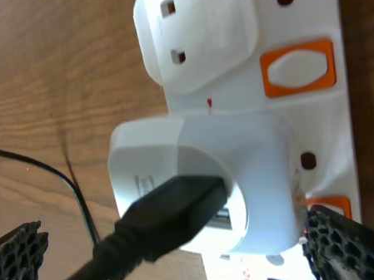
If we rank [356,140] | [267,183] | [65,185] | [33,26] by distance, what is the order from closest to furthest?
[267,183], [356,140], [33,26], [65,185]

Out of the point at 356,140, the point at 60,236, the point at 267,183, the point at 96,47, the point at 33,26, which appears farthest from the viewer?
the point at 60,236

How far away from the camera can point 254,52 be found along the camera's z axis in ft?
0.305

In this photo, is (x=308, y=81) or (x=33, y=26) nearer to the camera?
(x=308, y=81)

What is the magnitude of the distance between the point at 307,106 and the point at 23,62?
0.707 feet

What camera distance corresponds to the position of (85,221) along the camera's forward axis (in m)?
0.223

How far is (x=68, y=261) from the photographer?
0.875ft

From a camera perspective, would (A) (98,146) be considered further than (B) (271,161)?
Yes

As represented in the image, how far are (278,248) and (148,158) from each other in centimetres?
4.7

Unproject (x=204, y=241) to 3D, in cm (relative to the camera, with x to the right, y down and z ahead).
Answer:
(0.5, 3.1, 8.4)

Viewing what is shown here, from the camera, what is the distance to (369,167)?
111 millimetres

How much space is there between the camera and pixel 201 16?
9.7 cm

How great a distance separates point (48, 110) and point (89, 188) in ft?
0.233

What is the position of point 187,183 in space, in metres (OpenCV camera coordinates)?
(0.000, 0.012, 0.072)

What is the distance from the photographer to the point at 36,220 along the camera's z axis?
280 millimetres

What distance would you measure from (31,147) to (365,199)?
0.251m

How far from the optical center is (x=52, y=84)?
0.198 meters

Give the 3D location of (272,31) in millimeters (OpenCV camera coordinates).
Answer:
(27, -35, 89)

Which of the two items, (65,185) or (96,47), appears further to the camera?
(65,185)

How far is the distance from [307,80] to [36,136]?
0.222 meters

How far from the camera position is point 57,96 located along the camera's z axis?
0.651 ft

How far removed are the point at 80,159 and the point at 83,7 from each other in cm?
11.0

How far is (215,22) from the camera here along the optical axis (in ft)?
0.310
